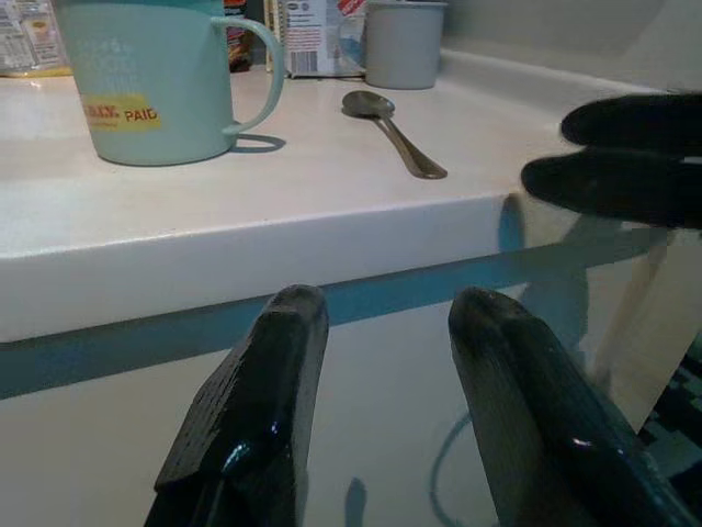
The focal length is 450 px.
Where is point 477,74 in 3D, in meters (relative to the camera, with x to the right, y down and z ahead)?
(0.127, -0.197, 0.461)

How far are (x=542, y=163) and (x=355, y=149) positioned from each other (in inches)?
4.71

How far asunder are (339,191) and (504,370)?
15.8cm

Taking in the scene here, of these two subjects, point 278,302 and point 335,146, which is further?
point 335,146

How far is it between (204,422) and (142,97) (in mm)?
208

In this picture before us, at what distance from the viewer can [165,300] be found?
17.9 centimetres

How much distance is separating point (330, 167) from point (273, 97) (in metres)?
0.050

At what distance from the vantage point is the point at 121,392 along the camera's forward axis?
0.212 metres

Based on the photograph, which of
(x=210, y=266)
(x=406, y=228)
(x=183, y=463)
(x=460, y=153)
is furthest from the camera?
(x=460, y=153)

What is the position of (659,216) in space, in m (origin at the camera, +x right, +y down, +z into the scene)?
(0.115, -0.018, 0.167)

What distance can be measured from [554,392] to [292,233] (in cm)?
14.0

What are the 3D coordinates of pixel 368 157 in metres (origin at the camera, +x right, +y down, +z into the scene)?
(0.008, -0.064, 0.268)

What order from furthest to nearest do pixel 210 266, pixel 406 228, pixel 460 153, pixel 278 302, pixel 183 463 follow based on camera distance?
pixel 460 153, pixel 406 228, pixel 210 266, pixel 278 302, pixel 183 463

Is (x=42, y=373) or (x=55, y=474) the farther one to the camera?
(x=55, y=474)

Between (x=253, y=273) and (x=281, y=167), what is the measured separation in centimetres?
8.2

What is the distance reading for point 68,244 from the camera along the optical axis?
0.161m

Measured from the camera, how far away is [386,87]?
487mm

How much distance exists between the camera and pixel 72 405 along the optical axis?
206 mm

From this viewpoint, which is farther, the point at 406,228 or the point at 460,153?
the point at 460,153

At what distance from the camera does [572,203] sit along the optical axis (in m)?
0.190

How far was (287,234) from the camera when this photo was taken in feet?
0.616

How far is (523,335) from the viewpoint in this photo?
74 mm

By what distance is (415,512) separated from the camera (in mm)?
397
